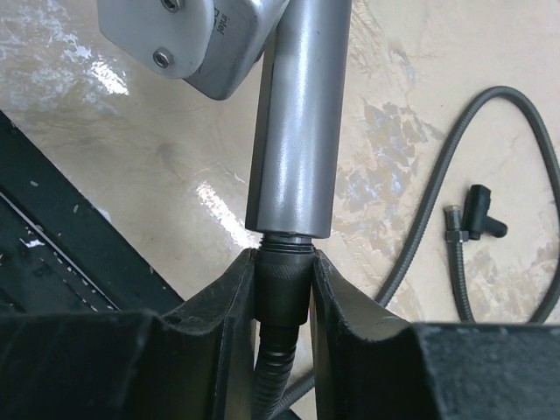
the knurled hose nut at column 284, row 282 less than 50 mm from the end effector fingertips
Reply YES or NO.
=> YES
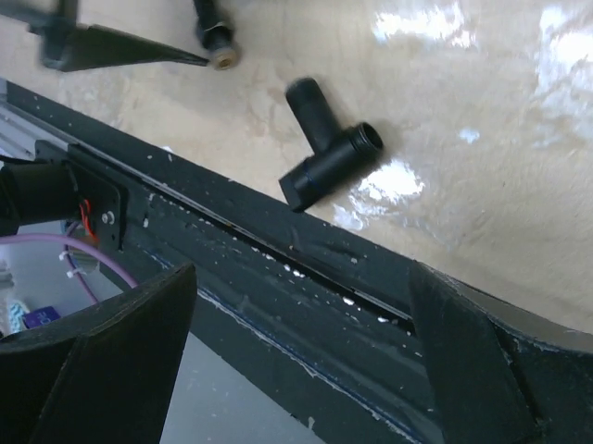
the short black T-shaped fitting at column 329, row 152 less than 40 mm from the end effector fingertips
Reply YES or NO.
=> NO
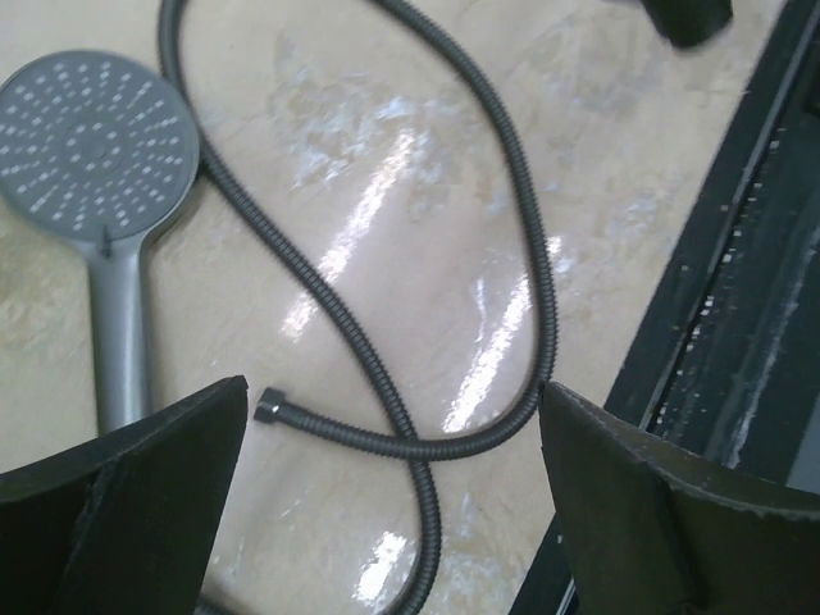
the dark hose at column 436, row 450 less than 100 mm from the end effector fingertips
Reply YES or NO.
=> NO
